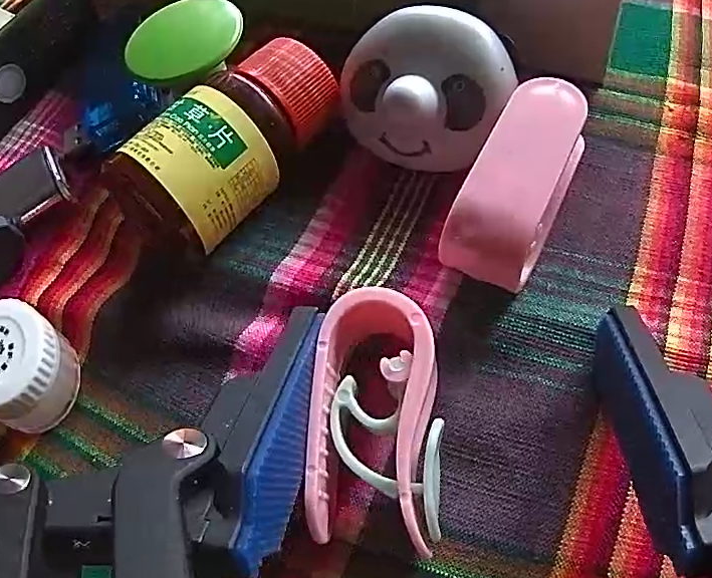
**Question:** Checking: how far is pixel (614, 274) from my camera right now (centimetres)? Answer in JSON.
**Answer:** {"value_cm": 13}

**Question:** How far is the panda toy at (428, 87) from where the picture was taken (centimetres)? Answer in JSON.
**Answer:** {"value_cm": 13}

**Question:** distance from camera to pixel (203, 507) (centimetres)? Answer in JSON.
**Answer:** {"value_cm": 8}

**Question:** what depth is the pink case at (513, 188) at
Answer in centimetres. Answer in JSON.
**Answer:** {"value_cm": 12}

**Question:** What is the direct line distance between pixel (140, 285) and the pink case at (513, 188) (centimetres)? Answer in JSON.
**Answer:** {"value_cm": 9}

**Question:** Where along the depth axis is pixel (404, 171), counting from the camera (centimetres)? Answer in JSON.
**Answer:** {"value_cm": 15}

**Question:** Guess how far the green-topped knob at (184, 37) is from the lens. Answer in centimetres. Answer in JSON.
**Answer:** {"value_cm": 15}

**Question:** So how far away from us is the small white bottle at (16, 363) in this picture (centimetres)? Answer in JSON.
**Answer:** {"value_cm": 12}

